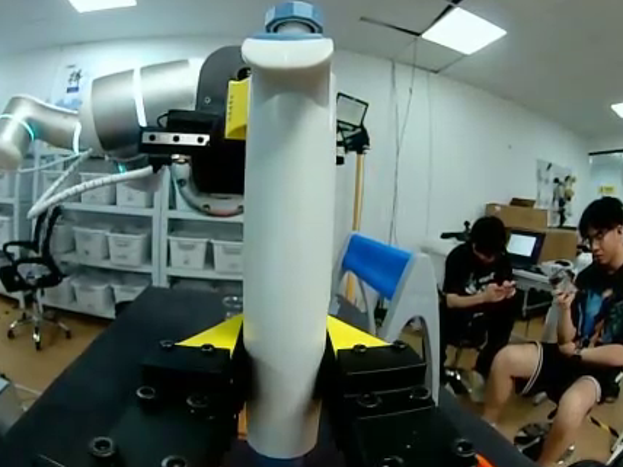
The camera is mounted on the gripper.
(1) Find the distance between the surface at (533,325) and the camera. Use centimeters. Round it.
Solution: 246 centimeters
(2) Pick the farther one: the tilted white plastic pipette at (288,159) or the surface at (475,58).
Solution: The surface at (475,58)
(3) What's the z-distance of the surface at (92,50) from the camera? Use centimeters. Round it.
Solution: 208 centimeters
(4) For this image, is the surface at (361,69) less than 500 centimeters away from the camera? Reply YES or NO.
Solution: YES
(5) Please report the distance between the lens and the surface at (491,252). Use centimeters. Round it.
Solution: 145 centimeters
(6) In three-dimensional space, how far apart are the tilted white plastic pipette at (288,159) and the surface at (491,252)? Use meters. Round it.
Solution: 1.68 meters
